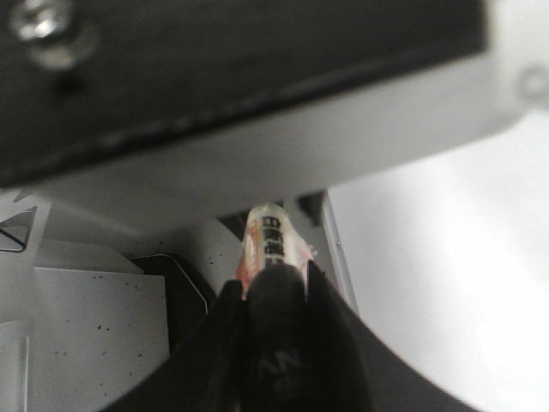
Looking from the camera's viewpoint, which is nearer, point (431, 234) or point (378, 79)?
point (378, 79)

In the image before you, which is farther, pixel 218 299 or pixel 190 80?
pixel 218 299

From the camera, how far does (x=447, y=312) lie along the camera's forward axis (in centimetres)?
32.5

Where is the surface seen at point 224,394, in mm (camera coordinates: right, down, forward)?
(-8, 31, 68)

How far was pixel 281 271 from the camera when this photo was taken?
12.6 cm

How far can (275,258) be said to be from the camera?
5.26 inches

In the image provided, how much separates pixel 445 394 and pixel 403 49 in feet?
0.18

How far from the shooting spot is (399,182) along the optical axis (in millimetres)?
371

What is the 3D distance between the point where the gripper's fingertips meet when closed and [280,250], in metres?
0.03

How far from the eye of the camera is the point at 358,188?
1.359 feet

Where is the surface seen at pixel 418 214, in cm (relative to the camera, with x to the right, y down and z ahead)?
(12.2, 1.5, 35.3)

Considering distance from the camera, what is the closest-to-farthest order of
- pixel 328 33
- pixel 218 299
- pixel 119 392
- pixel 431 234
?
pixel 328 33 < pixel 218 299 < pixel 431 234 < pixel 119 392

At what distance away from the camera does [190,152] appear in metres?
0.08

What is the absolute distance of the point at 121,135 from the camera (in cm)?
7.7

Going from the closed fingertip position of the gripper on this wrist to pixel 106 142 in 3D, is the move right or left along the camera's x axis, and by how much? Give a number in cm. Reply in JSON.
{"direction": "left", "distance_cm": 3.3}

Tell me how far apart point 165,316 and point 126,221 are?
79.9cm

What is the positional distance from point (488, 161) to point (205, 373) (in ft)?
0.96

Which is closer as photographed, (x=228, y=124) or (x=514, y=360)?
(x=228, y=124)

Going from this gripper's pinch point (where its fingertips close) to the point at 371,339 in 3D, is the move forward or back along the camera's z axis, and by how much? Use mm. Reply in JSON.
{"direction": "back", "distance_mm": 36}

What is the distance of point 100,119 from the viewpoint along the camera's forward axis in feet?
0.25

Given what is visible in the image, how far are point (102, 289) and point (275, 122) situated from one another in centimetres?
66.3

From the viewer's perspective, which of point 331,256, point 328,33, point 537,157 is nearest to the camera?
point 328,33

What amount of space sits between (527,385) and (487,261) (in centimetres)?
8.2

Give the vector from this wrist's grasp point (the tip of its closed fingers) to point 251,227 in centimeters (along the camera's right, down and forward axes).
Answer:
(-1.1, -2.0, 4.2)

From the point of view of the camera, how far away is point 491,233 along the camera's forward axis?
11.80 inches

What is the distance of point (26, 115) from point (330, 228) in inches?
14.99

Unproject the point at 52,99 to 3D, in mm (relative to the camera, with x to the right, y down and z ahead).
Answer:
(-39, -17, 76)
